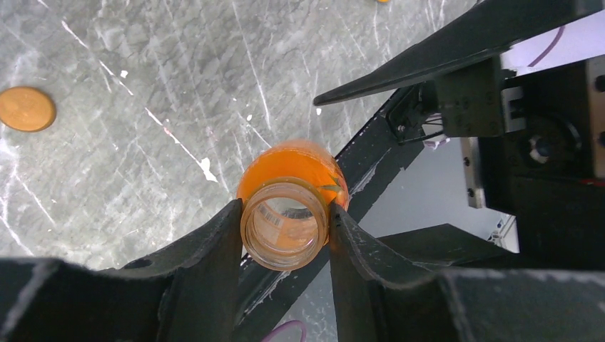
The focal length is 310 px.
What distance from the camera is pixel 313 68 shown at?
1.404ft

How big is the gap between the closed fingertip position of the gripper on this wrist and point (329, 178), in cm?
2.6

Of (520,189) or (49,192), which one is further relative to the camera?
(49,192)

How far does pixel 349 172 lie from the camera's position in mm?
490

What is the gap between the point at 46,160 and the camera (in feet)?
0.950

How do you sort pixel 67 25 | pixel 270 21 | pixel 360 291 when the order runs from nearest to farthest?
pixel 360 291 < pixel 67 25 < pixel 270 21

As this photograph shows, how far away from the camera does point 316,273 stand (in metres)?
0.489

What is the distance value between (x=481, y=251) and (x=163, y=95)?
12.84 inches

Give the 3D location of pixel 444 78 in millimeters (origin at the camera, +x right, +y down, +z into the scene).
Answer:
(83, -55, 179)

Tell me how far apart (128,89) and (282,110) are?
18.3 cm

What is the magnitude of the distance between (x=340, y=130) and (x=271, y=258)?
13.95 inches

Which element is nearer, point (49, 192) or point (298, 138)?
point (49, 192)

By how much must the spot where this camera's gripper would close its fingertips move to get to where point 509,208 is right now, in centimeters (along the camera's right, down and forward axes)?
(12.3, 0.3, 2.2)

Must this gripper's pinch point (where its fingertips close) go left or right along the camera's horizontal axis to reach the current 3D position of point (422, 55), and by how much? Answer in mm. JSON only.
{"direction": "right", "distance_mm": 61}

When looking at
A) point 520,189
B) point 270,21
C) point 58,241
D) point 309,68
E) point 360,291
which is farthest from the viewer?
point 309,68

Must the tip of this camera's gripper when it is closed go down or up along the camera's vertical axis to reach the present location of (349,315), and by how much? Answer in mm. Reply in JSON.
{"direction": "down", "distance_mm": 24}

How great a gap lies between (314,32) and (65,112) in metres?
0.306

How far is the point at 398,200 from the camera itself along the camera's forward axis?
56.6 centimetres

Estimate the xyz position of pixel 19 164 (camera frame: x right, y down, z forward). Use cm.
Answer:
(-26.0, -0.7, 28.0)

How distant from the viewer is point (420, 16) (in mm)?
523

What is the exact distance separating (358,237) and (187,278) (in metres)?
0.052

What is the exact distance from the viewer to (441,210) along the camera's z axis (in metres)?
0.642

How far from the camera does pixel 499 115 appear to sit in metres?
0.148

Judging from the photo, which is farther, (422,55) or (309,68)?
(309,68)

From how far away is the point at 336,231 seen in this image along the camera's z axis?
0.395ft

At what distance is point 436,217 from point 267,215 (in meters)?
0.574

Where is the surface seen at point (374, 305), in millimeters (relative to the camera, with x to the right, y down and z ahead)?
(14, 26, 61)
